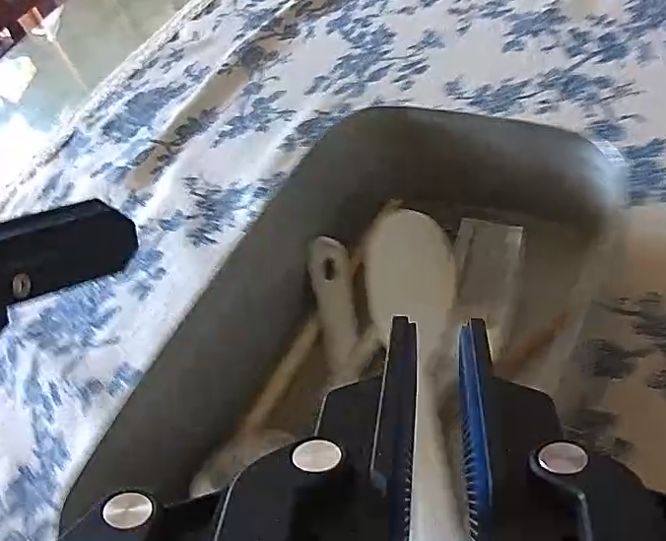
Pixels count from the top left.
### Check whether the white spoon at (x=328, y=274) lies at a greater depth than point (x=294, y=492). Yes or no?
yes

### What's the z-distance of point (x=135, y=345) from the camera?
Maybe 285 mm.

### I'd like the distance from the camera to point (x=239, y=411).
It's about 231 mm away.

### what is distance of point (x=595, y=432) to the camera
Somewhere near 182 mm.

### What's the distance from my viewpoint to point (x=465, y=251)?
224 mm from the camera.

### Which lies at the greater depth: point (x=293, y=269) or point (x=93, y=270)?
Point (x=293, y=269) lies farther out.

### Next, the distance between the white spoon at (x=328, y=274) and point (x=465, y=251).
Looks like 58 mm.

